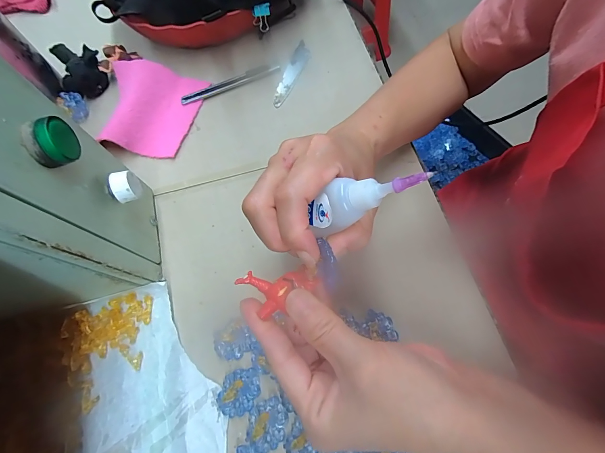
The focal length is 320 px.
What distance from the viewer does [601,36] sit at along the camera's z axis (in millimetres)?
188

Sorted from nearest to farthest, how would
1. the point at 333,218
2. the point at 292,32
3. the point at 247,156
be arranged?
the point at 333,218 → the point at 247,156 → the point at 292,32

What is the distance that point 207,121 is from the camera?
0.370 m

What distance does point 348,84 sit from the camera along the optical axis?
14.93 inches

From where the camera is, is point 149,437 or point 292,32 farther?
point 292,32

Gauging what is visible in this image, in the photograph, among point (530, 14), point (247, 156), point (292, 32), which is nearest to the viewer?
point (530, 14)

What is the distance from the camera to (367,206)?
175 mm

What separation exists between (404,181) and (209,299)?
0.700 ft

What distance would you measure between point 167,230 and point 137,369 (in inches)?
5.12

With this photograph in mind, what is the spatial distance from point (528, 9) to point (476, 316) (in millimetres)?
246

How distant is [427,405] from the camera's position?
5.83 inches

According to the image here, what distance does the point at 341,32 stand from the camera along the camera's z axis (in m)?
0.409

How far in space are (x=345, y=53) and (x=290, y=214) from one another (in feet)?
1.030

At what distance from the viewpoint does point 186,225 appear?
0.323 meters

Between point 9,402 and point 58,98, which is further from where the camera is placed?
point 58,98

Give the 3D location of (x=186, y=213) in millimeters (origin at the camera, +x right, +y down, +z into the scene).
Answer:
(-121, -14, 329)

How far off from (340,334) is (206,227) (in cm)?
20.2

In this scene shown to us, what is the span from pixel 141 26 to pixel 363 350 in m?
0.427

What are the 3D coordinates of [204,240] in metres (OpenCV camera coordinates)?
(-0.098, 0.013, 0.316)

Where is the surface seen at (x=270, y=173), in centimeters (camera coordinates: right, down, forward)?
(-1.9, -3.2, 18.9)

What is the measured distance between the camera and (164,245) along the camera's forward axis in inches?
12.61

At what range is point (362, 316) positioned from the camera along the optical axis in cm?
28.0

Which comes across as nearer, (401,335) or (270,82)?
(401,335)
